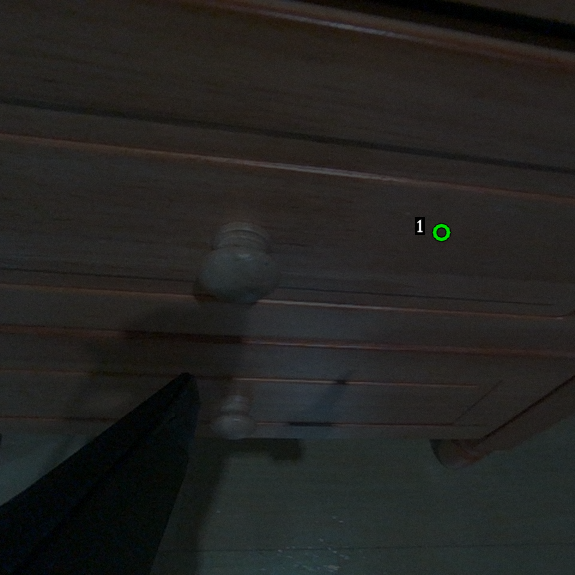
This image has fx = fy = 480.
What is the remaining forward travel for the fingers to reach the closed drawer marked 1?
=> 60 mm
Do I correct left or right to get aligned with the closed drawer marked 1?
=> right
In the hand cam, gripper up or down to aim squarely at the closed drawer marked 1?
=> up
